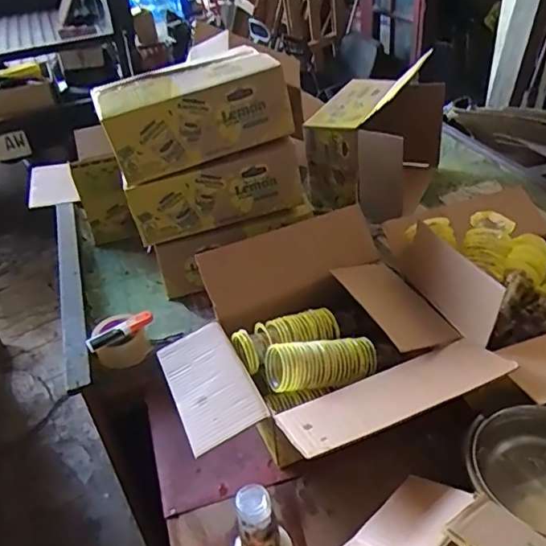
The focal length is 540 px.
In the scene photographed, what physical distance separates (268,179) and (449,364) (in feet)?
1.64

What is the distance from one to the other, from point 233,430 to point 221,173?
491 mm

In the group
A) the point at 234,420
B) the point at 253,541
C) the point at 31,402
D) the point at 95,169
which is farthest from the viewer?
the point at 31,402

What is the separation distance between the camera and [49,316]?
7.175 ft

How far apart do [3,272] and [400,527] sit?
7.900 feet

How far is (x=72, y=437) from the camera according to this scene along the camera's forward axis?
1740 millimetres

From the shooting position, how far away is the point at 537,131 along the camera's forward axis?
1.41 m

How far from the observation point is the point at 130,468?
1017mm

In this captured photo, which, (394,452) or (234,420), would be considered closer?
(234,420)

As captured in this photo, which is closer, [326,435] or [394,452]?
[326,435]

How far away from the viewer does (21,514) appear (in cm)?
150.0

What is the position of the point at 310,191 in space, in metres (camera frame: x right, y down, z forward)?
(0.094, -0.201, 1.331)

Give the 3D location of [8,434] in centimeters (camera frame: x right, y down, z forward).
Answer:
(-84.7, 51.7, 172.3)

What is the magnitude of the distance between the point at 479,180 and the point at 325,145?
1.492 ft

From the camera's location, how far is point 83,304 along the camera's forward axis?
1091 mm

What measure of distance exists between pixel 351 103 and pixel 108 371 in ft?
2.79

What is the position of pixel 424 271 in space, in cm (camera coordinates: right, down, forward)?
(27.5, -0.3, 97.4)

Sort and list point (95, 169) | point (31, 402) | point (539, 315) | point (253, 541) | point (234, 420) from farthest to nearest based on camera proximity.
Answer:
point (31, 402) → point (95, 169) → point (539, 315) → point (234, 420) → point (253, 541)

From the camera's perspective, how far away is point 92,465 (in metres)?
1.66

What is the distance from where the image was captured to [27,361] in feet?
6.69

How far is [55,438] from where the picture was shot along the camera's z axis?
5.688 ft

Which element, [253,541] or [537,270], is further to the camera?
[537,270]

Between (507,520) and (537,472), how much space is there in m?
0.24
